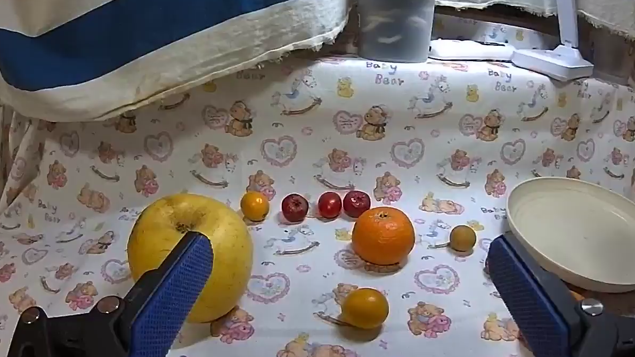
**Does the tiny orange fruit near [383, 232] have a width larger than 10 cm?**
no

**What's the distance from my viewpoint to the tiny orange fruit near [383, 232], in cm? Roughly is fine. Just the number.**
24

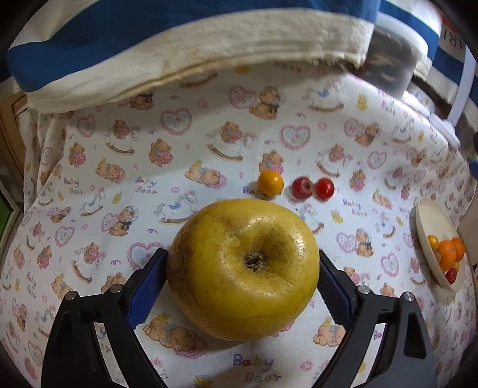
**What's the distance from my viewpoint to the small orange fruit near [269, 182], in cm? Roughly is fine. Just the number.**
19

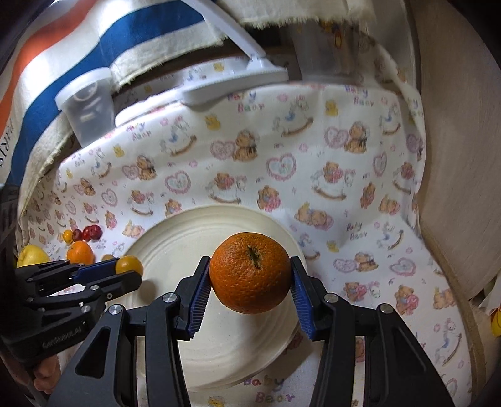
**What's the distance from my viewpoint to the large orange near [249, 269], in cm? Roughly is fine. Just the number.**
9

